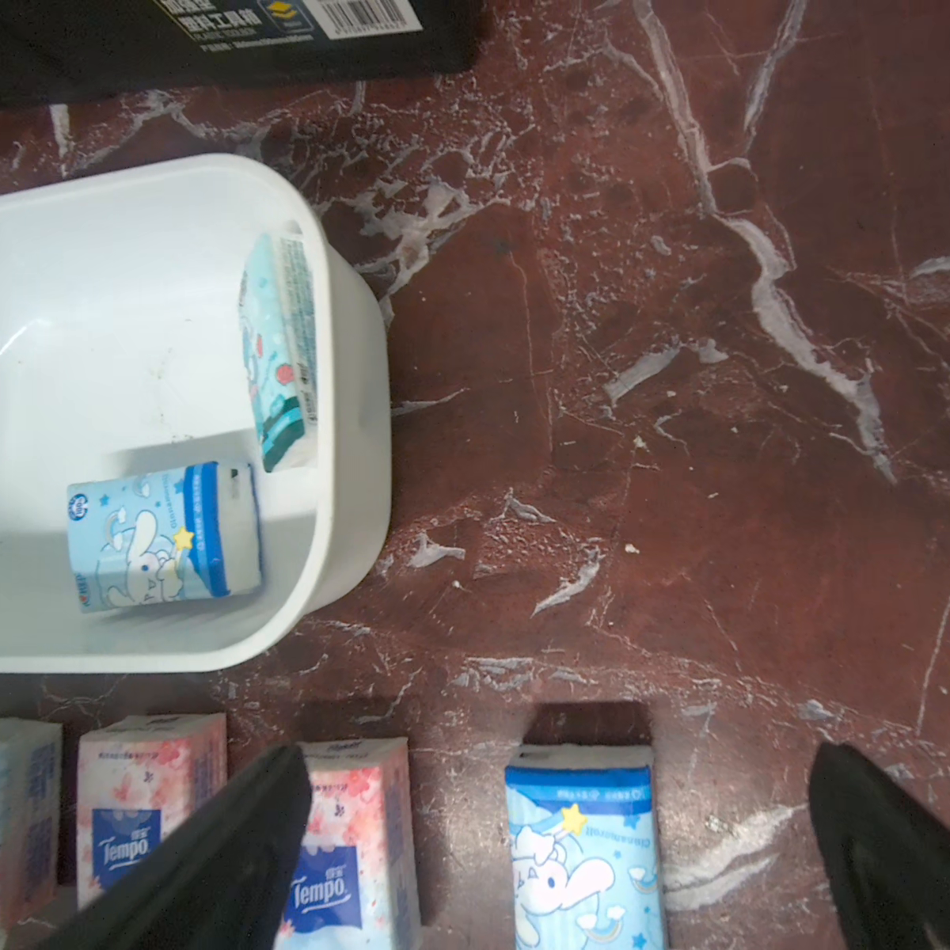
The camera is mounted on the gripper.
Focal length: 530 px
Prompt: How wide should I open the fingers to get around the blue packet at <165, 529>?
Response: 2.0 in

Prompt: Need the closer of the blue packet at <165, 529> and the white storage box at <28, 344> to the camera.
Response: the blue packet

